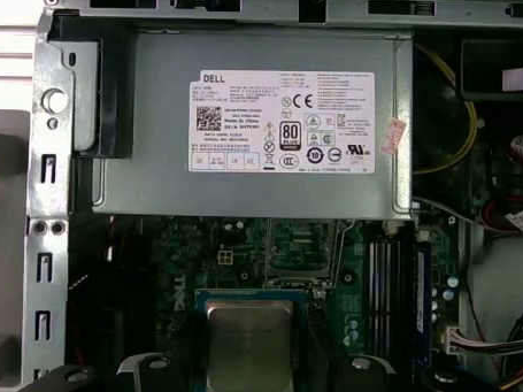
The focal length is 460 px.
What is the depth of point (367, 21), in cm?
18.3
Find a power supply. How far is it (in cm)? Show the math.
Location: (261, 133)
Edge pixels: (132, 118), (409, 125)
Apparent span = sqrt((409 - 132)^2 + (125 - 118)^2) = 277 px
True span: about 11.6 cm
Distance from the camera = focal length * true span / apparent span = 460 * 11.6 / 277 = 19.3 cm
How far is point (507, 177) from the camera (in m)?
0.335
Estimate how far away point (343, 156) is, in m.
0.190
